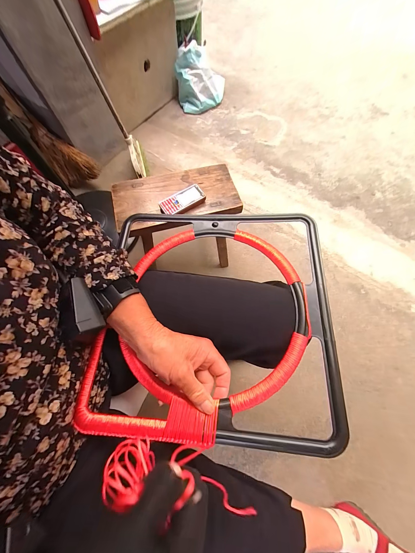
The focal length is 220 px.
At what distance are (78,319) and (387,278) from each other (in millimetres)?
1086

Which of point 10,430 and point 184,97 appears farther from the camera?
point 184,97

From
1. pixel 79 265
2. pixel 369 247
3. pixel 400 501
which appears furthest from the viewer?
pixel 369 247

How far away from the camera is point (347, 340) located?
79.8 cm

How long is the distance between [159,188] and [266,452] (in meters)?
0.86

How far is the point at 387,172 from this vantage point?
1.14 m

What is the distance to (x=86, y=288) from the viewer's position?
0.878 feet

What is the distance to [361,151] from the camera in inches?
47.10

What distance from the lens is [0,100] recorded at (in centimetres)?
47.7

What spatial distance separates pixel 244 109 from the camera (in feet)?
4.48

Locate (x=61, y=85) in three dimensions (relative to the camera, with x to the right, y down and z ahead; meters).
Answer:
(-0.507, -0.662, 0.769)

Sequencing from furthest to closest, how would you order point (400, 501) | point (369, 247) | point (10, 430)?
point (369, 247)
point (400, 501)
point (10, 430)

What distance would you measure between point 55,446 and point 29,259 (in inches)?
7.82

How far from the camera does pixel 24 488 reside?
8.56 inches

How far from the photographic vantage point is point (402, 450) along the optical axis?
2.204 feet

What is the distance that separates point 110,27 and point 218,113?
72.2 cm

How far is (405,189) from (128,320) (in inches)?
56.41

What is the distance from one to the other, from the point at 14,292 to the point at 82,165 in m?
0.95

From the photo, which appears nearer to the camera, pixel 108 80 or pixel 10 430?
pixel 10 430

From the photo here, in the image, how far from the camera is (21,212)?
0.25 meters

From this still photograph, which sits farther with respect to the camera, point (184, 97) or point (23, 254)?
point (184, 97)

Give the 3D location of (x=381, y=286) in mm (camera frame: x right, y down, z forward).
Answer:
(691, 38, 881)

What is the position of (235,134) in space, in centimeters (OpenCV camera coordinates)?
(16.3, -83.5, 130.4)
